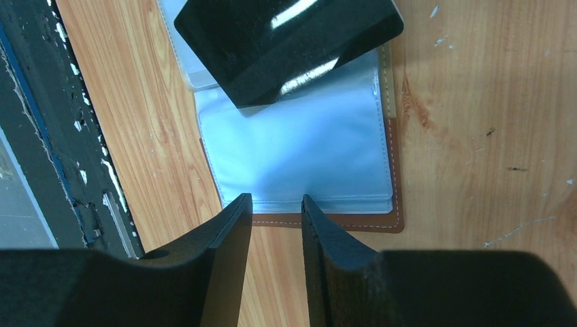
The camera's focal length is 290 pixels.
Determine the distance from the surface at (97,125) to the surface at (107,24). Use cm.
Around 7.2cm.
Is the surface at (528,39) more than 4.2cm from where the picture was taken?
yes
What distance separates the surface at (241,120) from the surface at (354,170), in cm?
I'd say 5.9cm.
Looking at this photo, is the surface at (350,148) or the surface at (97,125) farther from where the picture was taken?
The surface at (97,125), it's more distant.
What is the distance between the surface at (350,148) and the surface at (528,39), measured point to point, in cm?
Straight line: 7.3cm.
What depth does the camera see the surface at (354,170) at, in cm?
It's roughly 13.4cm from the lens.
